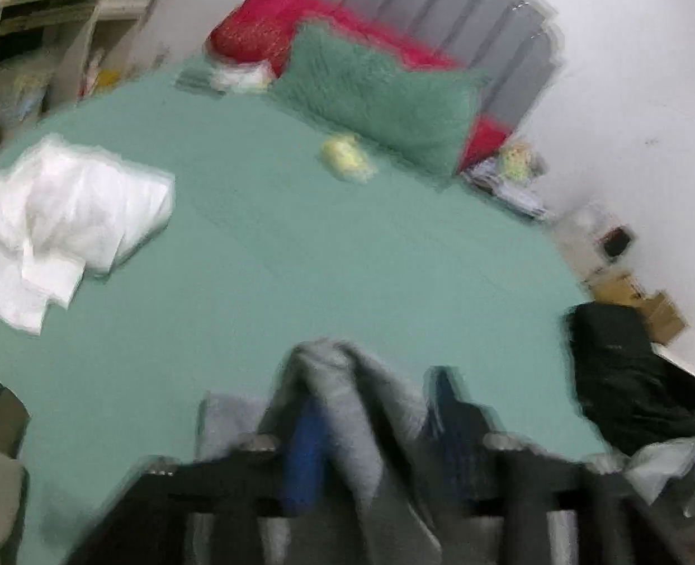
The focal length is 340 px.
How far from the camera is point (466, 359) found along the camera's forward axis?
0.45m

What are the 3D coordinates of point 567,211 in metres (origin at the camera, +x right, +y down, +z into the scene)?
(1.437, -0.481, 1.896)

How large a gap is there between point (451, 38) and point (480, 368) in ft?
4.89

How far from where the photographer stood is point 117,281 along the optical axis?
305 millimetres

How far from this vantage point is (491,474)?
0.231 feet

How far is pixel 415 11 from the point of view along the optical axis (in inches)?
45.35

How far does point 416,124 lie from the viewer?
860 millimetres

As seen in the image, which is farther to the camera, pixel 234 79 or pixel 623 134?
pixel 623 134

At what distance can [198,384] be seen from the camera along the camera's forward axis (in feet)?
0.91

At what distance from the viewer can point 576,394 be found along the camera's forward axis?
49.8 cm

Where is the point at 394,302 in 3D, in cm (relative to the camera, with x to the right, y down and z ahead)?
(6.5, 2.9, 47.6)

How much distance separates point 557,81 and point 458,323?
169.5cm

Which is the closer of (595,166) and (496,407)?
(496,407)

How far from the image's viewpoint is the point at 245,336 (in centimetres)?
33.6

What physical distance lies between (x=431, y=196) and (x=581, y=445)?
668 mm

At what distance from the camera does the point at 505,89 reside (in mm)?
1369

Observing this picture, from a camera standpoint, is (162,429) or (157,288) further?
(157,288)

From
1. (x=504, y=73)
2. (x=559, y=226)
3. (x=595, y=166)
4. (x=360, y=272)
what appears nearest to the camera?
(x=360, y=272)

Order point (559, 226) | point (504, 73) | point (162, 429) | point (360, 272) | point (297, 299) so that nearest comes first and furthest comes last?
point (162, 429)
point (297, 299)
point (360, 272)
point (504, 73)
point (559, 226)

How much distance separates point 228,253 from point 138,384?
7.94 inches

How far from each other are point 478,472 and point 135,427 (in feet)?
0.88

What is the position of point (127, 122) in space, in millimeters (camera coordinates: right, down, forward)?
(-432, -304, 509)

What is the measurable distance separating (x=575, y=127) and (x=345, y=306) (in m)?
1.92
